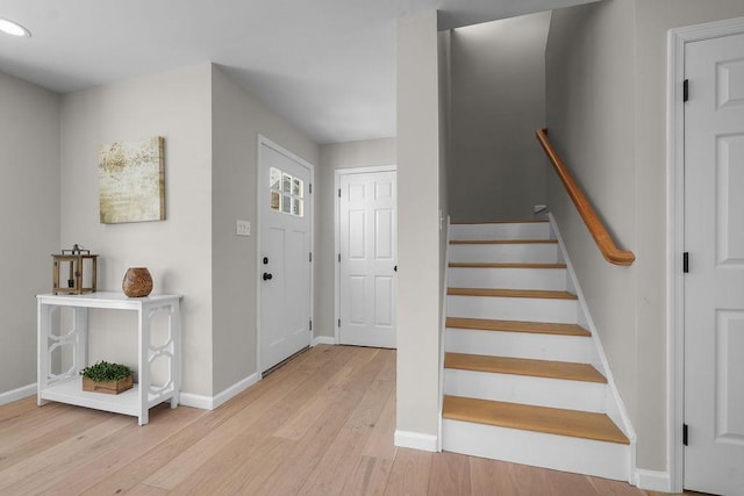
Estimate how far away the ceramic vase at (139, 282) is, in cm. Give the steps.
Opposite edges: (122, 282), (153, 282)
True span ≈ 20.3 cm
Apparent span = 153 − 122 = 31 px
Focal length ≈ 330 px
Distance from the camera = focal length × true span / apparent span = 330 × 20.3 / 31 = 216.1 cm
